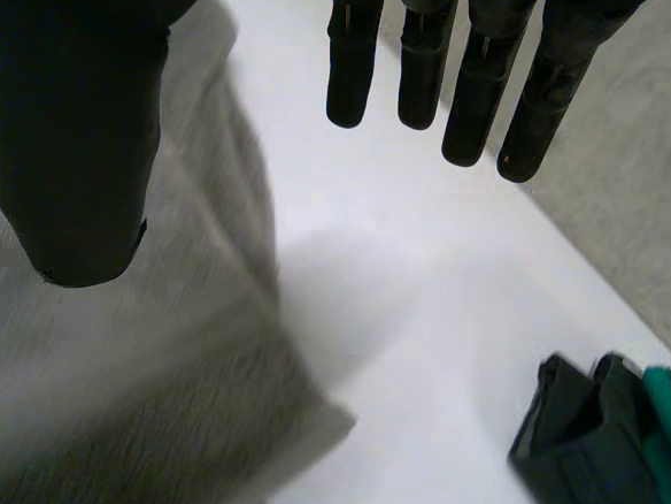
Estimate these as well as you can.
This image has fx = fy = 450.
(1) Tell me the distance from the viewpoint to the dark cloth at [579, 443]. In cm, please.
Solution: 26.3
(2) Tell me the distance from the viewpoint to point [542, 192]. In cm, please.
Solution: 63.4
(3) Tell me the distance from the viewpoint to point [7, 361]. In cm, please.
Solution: 18.2
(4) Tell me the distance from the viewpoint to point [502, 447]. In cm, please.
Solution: 30.4
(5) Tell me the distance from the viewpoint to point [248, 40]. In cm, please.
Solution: 45.5
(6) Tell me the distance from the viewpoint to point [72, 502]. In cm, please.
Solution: 16.9
